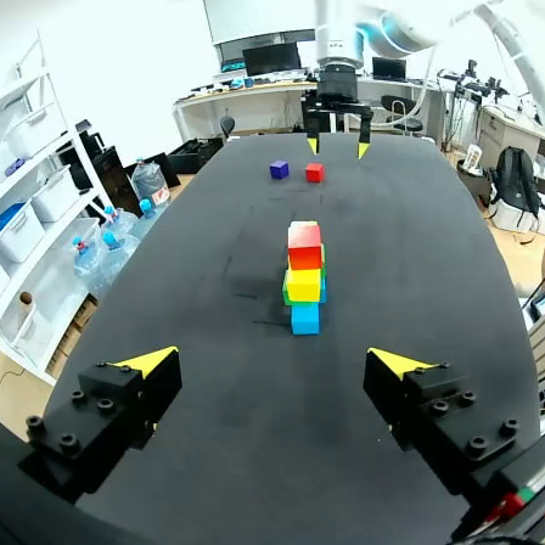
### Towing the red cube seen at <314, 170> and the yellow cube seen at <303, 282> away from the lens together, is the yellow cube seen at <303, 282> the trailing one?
yes

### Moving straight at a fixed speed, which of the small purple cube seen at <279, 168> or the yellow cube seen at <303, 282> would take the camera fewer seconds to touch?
the yellow cube

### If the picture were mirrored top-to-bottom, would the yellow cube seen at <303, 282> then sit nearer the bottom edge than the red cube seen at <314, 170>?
no

